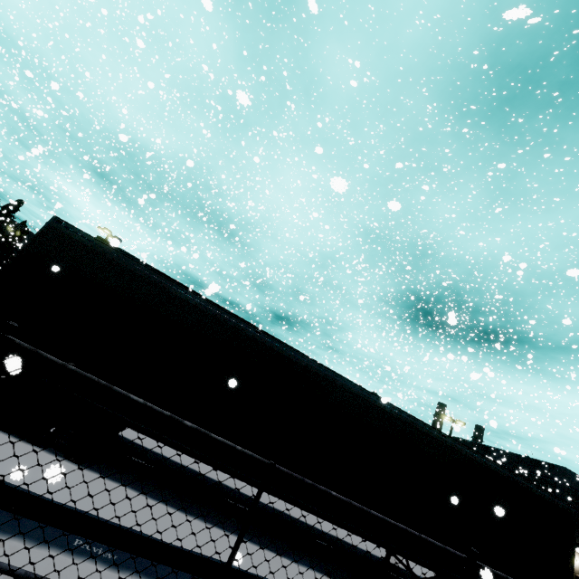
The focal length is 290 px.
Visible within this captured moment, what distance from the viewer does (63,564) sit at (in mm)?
3703

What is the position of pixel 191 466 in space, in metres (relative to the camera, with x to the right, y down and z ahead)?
(-2.76, 4.97, 8.14)

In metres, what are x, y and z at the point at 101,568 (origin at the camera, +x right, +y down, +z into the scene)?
(-2.56, 3.80, 3.94)

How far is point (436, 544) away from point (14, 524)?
5279 millimetres

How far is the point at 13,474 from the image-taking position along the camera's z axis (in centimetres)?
345

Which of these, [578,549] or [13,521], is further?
[578,549]

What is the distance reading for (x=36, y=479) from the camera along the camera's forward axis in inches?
166

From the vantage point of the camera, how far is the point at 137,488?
5414 millimetres

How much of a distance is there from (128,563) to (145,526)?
0.48 meters

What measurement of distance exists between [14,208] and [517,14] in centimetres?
10252

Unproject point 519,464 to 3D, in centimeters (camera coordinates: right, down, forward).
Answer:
(4175, 3175, 5250)

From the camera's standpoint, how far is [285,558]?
571 cm

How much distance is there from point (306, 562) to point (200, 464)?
161 inches

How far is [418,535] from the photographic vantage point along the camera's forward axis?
2.46 metres

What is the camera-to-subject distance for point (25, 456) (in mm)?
4617

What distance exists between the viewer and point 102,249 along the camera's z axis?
243 inches

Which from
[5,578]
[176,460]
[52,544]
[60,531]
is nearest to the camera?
[5,578]

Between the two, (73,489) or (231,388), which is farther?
(231,388)

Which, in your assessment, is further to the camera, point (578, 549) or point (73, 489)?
point (578, 549)

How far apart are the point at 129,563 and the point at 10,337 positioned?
4.50 m

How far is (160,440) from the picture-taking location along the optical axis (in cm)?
560

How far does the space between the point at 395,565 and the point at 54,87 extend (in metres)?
16.4

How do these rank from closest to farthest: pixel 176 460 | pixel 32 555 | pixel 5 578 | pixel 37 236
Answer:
pixel 5 578, pixel 32 555, pixel 37 236, pixel 176 460
